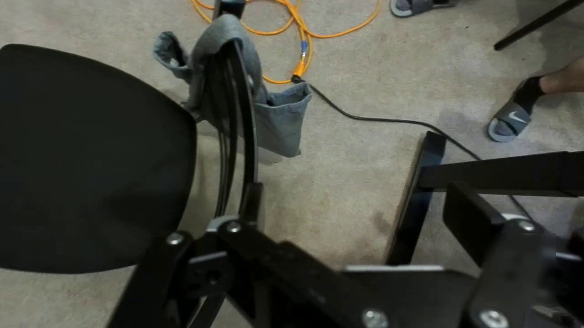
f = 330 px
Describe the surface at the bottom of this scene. It is a light grey-beige floor with a few darker stains.
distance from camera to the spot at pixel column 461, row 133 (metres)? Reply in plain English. Roughly 1.30 metres from the viewpoint.
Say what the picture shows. Looking down past black gripper parts, the picture shows a dark chair, a blue-grey fabric item draped on a black frame, an orange cable joined to a black one, black metal legs, and feet in grey slide sandals.
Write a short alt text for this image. View from above of a black chair, a hanging blue-grey cloth item, cables and a person's foot in a sandal.
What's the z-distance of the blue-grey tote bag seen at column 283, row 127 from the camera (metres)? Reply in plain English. Roughly 0.65 metres.
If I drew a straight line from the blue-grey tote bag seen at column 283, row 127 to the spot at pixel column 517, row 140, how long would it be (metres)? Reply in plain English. Roughly 1.13 metres in a straight line.
